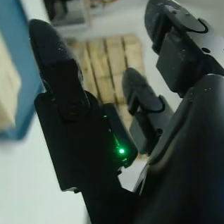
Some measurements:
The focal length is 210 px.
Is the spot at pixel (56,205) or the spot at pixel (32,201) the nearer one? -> The spot at pixel (32,201)
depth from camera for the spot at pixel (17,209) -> About 0.257 m
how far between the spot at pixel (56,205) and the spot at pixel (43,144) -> About 0.112 m
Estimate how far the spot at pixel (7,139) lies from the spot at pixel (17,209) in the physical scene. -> About 0.083 m
